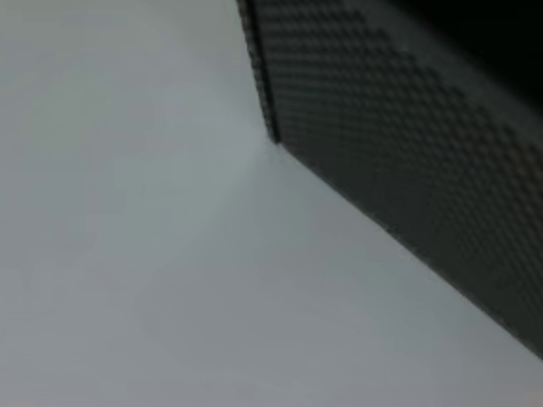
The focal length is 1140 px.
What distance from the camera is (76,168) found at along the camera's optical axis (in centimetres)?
21.8

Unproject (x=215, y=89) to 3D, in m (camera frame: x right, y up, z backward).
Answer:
(-0.011, 0.022, -0.220)

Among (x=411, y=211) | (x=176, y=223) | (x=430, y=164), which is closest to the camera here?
(x=430, y=164)

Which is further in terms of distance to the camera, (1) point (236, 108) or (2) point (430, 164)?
(1) point (236, 108)

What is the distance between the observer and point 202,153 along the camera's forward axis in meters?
0.22

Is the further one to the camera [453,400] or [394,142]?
[453,400]

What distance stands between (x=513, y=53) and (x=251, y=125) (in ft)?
0.17

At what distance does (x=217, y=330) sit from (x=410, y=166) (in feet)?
0.21

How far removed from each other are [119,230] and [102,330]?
19mm

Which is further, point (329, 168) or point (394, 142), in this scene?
point (329, 168)

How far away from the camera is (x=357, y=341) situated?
20.8cm

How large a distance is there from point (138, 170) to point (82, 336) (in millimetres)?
33

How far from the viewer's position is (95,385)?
0.21m

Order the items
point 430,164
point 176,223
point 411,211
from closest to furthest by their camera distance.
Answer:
point 430,164
point 411,211
point 176,223

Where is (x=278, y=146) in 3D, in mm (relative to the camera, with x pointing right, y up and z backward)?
(1, 11, -217)

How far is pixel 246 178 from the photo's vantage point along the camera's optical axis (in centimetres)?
21.6

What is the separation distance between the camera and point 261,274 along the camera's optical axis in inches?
8.34

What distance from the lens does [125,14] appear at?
0.23 meters

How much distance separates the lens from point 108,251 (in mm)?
214

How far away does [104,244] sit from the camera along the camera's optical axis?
215mm

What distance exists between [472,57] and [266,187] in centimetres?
11.0

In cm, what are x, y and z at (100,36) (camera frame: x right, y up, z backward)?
(-3.4, 3.3, -22.4)

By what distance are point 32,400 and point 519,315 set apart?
88 millimetres
